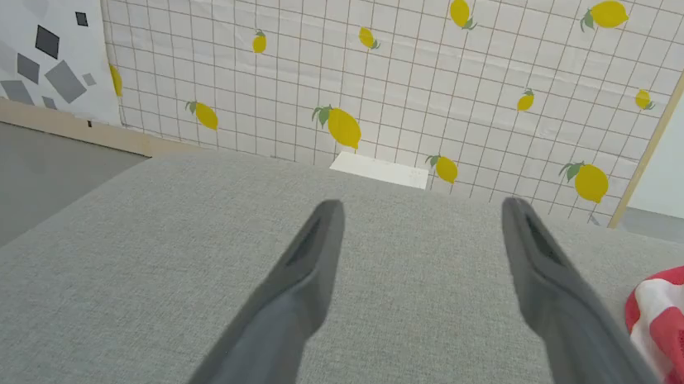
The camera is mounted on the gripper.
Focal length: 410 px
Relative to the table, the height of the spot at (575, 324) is 15.0 centimeters.
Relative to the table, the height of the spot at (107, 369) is 0.0 centimeters.
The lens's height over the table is 21.1 centimeters.
